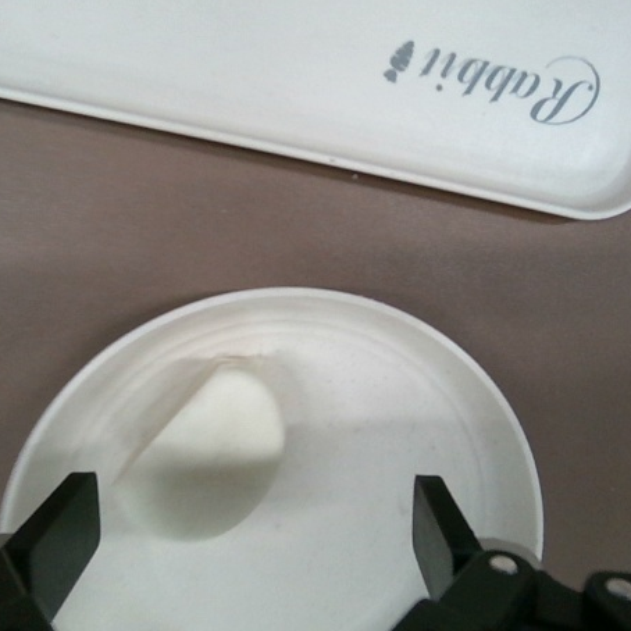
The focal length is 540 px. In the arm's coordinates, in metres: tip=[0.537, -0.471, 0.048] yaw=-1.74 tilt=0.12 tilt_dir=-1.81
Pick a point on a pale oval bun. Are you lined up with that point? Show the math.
Pale oval bun: at (218, 441)
Going straight down, the gripper lands at: (250, 469)
Offset right in the picture ≈ -0.011 m
Offset up in the picture ≈ 0.012 m
Picture right, in the arm's axes = (cos(yaw), sin(yaw)) = (cos(-1.74), sin(-1.74)) = (-0.168, -0.986)
Picture up, in the arm's axes = (-sin(yaw), cos(yaw)) = (0.986, -0.168)
Move = offset right · picture right + offset up · picture up = -0.011 · (-0.168, -0.986) + 0.012 · (0.986, -0.168) = (0.014, 0.009) m
Goal = tip + move = (0.537, -0.471) + (0.014, 0.009) = (0.551, -0.462) m
Distance to move = √(0.014² + 0.009²) = 0.017 m
Lined up (within 0.02 m)? 0.017 < 0.02, so yes
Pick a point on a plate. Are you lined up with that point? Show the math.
Plate: at (473, 406)
Going straight down, the gripper lands at: (250, 469)
Offset right in the picture ≈ 0.082 m
Offset up in the picture ≈ 0.020 m
Picture right, in the arm's axes = (cos(yaw), sin(yaw)) = (cos(-1.74), sin(-1.74)) = (-0.168, -0.986)
Picture up, in the arm's axes = (-sin(yaw), cos(yaw)) = (0.986, -0.168)
Move = offset right · picture right + offset up · picture up = 0.082 · (-0.168, -0.986) + 0.020 · (0.986, -0.168) = (0.006, -0.084) m
Goal = tip + move = (0.537, -0.471) + (0.006, -0.084) = (0.543, -0.555) m
Distance to move = √(0.006² + (-0.084)²) = 0.084 m
Lined up (within 0.02 m)? 0.084 ≥ 0.02, so no
